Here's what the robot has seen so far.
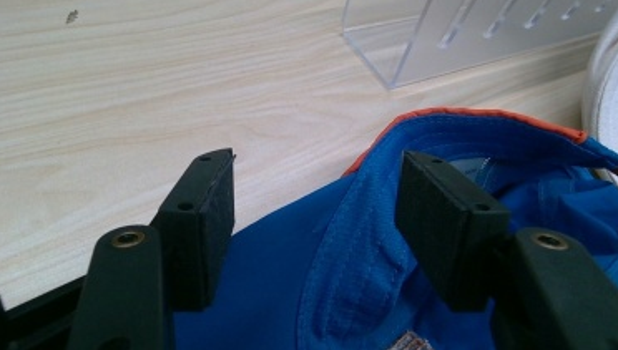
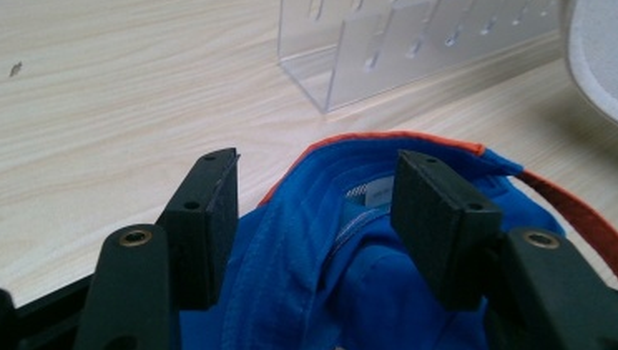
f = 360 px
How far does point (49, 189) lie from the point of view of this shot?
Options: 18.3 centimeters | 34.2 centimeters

18.3 centimeters

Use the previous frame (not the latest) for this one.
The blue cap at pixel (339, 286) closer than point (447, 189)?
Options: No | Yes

No

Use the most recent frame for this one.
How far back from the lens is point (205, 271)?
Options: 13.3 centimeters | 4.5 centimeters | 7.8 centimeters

7.8 centimeters

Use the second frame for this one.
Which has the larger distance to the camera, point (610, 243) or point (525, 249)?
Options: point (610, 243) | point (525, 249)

point (610, 243)

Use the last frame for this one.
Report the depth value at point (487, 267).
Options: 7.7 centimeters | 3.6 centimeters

7.7 centimeters

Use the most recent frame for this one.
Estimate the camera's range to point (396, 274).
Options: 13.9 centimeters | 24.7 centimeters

13.9 centimeters

